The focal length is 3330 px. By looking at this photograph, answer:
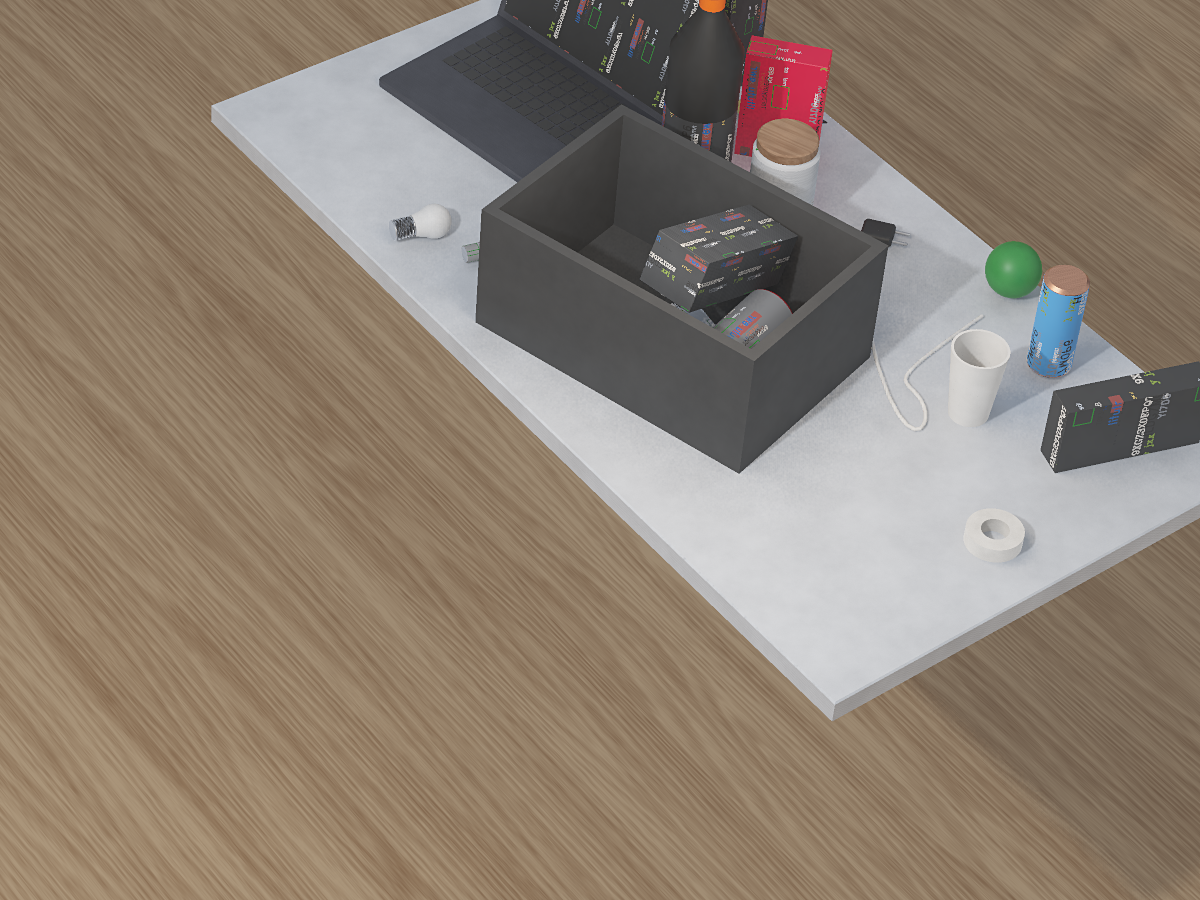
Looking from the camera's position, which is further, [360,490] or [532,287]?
[360,490]

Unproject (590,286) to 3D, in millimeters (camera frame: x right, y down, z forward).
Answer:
(-11, -182, 3699)

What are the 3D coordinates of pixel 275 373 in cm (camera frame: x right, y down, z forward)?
(-47.8, -11.3, 490.3)

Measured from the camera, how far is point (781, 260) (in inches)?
149.49

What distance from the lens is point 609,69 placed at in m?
4.18

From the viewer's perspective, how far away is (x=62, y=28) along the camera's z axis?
17.949 feet

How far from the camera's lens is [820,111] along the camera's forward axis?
4.05 metres

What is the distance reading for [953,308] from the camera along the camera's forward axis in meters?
3.94

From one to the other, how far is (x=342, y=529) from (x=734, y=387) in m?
1.17

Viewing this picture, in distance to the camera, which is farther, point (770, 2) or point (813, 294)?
point (770, 2)

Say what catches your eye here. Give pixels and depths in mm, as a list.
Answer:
- bulb (422, 223): 3938 mm
- laptop (543, 75): 4191 mm

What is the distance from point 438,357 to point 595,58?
0.88 meters

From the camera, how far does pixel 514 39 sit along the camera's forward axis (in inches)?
166.98

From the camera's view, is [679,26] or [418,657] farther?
[418,657]

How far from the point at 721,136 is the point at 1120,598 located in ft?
3.66

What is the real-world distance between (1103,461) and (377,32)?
2.12 metres

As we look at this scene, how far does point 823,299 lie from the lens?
3674mm

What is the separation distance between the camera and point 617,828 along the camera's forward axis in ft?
14.17
